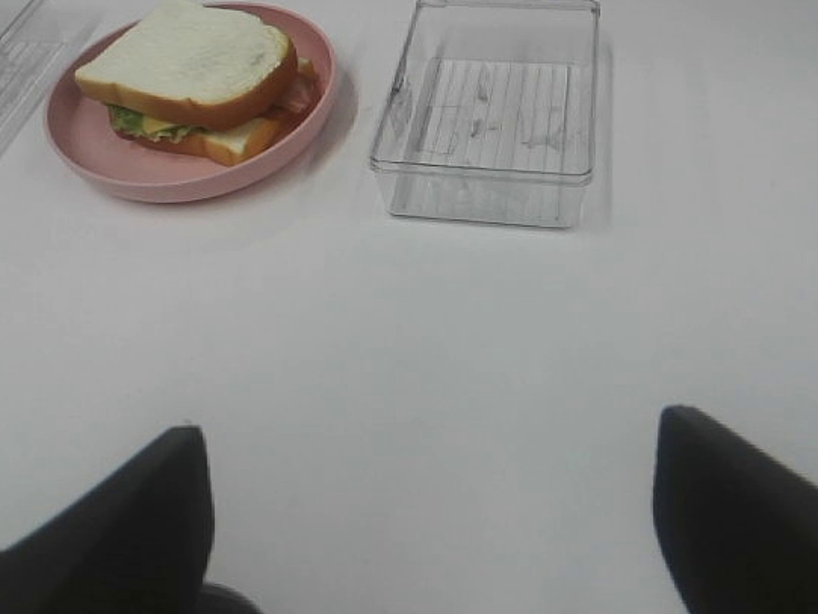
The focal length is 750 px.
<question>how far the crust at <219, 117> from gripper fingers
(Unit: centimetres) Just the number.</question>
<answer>41.2</answer>
